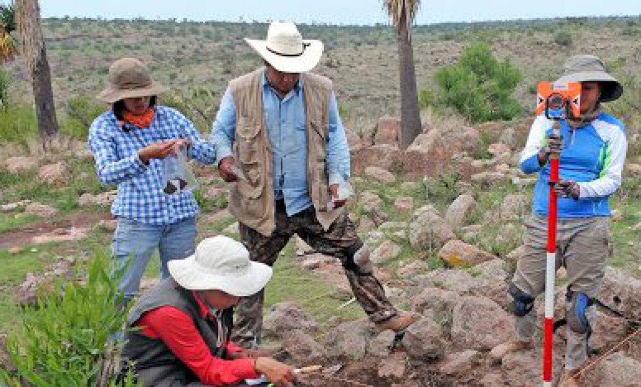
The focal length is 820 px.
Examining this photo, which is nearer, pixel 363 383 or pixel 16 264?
pixel 363 383

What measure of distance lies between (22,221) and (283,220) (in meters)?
5.58

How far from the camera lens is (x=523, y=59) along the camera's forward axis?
3725 centimetres

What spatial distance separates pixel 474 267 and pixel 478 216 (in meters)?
1.64

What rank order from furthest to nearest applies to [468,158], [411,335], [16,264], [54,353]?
1. [468,158]
2. [16,264]
3. [411,335]
4. [54,353]

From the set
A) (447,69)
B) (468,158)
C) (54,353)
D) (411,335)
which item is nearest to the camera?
(54,353)

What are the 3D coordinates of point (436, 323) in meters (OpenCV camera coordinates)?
(0.67, 0.75, 4.73)

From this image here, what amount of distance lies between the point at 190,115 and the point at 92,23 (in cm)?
4574

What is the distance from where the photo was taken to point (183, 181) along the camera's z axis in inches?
165

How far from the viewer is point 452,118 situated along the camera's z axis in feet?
47.0

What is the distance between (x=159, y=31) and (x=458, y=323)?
2016 inches

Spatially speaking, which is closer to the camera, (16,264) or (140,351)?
(140,351)

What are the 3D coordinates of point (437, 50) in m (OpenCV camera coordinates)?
(5.90, -7.18, 41.19)

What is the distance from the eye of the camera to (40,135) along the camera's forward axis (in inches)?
525

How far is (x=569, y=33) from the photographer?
4303cm

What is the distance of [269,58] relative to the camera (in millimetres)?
4102

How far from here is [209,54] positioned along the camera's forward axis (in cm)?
4253

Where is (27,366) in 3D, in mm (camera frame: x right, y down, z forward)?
(-1007, 595, 2814)

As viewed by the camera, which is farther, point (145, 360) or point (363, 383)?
point (363, 383)

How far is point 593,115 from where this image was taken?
147 inches

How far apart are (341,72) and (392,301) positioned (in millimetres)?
30498

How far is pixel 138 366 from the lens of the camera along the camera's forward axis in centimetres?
329

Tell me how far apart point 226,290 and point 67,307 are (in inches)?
24.8
